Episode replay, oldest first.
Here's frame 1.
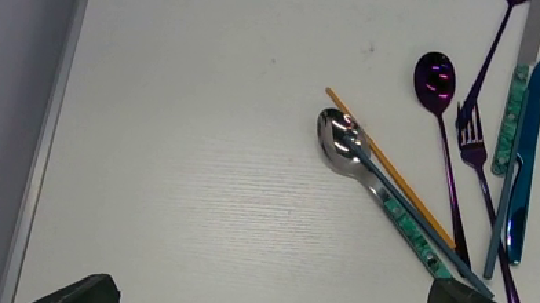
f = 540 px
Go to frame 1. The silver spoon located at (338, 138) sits 32.9 cm from the gripper's fingertips.
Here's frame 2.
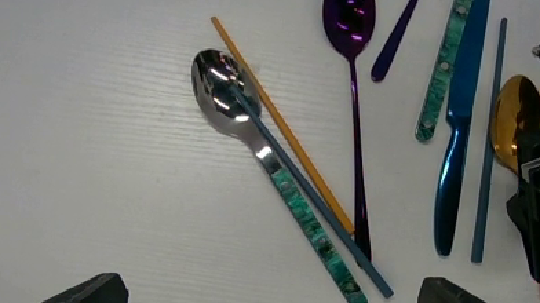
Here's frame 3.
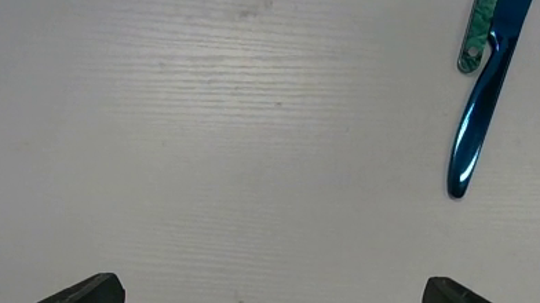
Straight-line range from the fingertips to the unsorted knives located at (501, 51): 25.3 cm.
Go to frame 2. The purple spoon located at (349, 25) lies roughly 28.2 cm from the fingertips.
